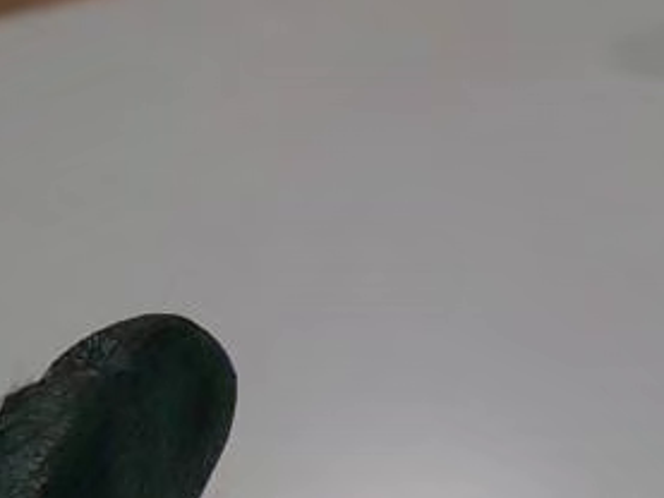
(1) I'd like to know how much farther the point at x=528, y=496 is than the point at x=125, y=460 from where the camera is.
Solution: 7.8 inches
(2) How much extra distance from the camera does the point at x=449, y=492 have compared with the point at x=173, y=393?
Solution: 7.5 inches
(3) Check which of the point at x=619, y=322 and the point at x=581, y=458 is farther from the camera.
Solution: The point at x=619, y=322
(4) Would the point at x=545, y=360 be more than 8 inches from the camera in this shot? True or false?
Solution: True
(5) I want to know how far the point at x=545, y=360 is from the point at x=581, y=458.
Solution: 1.9 inches
